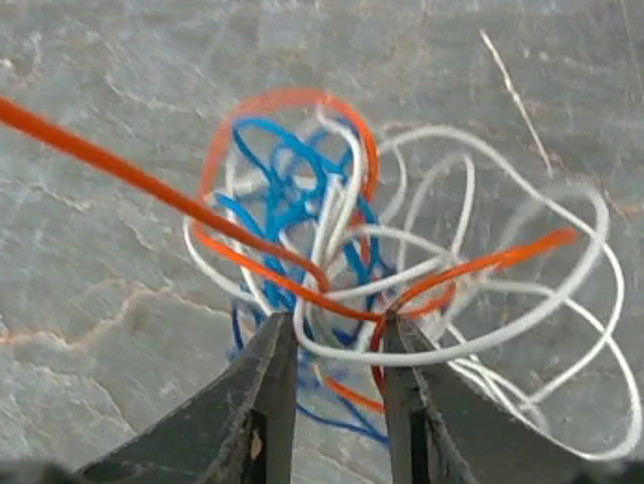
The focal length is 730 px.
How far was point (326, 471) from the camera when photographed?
0.857ft

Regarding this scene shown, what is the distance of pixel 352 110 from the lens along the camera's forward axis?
0.295 metres

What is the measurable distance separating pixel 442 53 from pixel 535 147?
5.7 centimetres

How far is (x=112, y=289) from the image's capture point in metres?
0.309

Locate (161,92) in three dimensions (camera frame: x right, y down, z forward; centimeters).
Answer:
(-7.3, -6.8, 33.2)

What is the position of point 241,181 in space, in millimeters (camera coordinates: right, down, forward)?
(-33, -25, 305)

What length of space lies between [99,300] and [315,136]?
114 mm

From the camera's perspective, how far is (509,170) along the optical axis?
274 mm

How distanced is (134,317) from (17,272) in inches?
2.54

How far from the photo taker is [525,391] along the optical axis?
0.818 feet

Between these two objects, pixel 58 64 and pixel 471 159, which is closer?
pixel 471 159

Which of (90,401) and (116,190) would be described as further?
(116,190)

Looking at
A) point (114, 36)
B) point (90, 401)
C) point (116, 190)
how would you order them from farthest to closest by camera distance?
point (114, 36) > point (116, 190) > point (90, 401)

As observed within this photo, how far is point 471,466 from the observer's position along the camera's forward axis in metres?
0.076

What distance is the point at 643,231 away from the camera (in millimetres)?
254

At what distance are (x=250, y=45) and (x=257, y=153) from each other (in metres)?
0.054

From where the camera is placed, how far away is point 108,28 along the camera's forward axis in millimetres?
353
